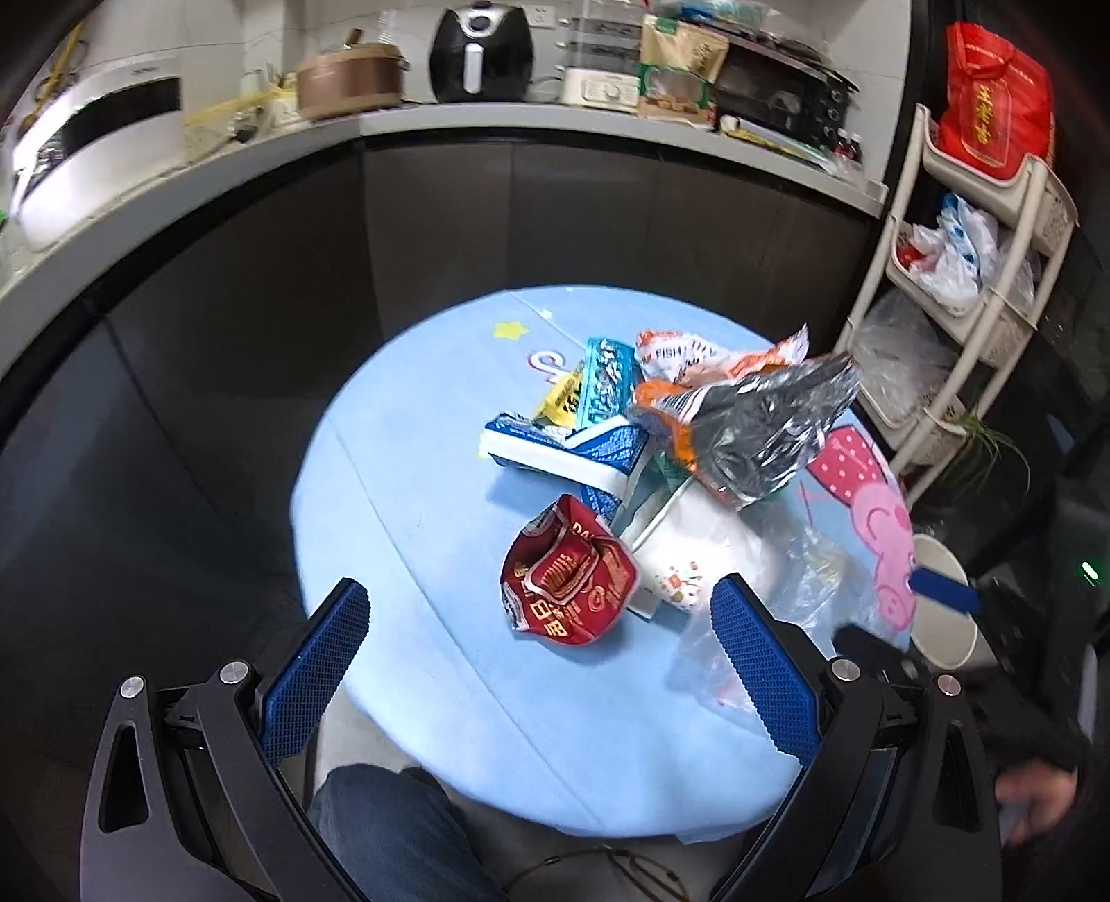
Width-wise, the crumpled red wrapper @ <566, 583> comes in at 7.6 cm.
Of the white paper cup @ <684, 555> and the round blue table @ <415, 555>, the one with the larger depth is the round blue table.
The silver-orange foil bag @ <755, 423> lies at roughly 18.1 cm from the camera.
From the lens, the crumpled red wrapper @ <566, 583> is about 23.6 cm away.
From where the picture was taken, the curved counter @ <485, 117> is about 61.5 cm away.
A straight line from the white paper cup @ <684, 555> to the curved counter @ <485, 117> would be 84.6 cm long.
